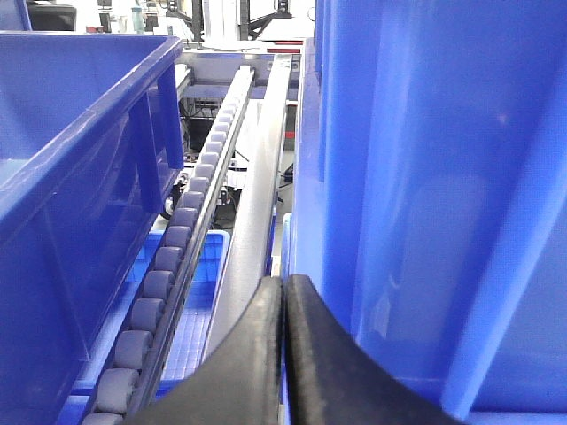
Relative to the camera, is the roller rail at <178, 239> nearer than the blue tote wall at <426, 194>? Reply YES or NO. NO
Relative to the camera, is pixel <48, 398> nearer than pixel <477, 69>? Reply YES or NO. NO
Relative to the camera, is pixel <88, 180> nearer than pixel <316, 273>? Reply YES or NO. NO
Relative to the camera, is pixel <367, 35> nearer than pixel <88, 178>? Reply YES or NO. YES
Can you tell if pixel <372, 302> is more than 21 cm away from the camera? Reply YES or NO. NO
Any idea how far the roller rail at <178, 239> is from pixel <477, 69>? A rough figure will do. 34 cm
